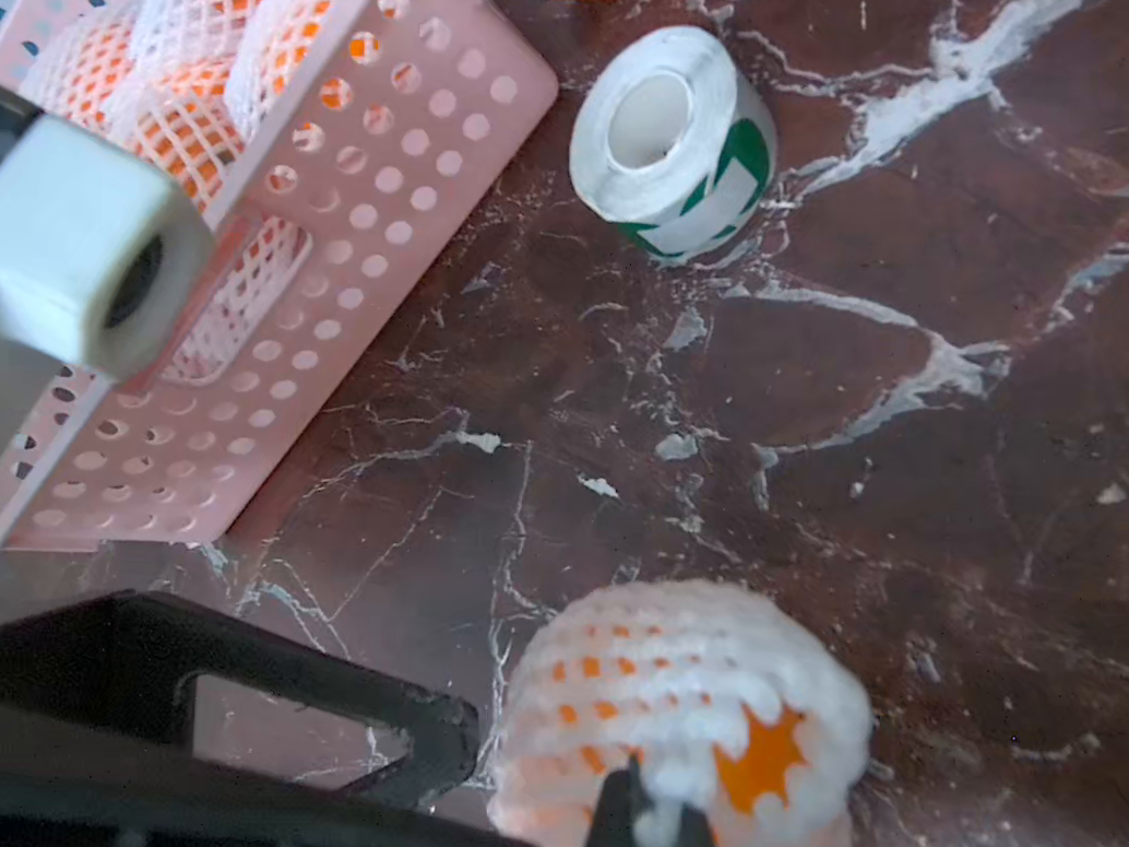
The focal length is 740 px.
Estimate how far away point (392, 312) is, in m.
0.291
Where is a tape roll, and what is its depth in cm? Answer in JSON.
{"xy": [673, 160], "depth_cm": 19.4}
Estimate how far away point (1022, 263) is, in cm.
16.6
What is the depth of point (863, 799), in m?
0.159
